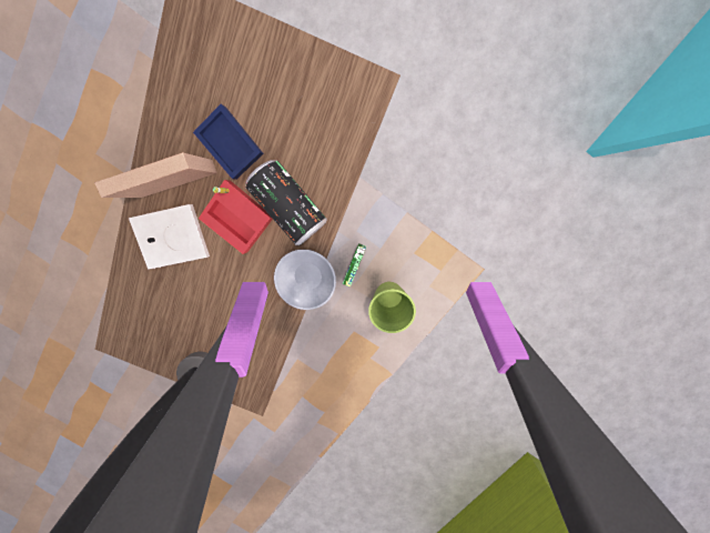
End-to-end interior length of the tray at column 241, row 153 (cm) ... 7.7 cm
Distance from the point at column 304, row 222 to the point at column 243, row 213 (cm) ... 12.3 cm
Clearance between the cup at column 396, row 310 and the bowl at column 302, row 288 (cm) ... 6.7 cm
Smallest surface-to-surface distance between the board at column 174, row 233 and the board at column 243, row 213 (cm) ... 1.4 cm
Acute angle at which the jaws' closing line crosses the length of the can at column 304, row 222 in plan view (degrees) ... 50 deg
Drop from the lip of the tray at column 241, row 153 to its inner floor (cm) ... 0.8 cm
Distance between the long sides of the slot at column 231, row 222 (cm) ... 2.9 cm
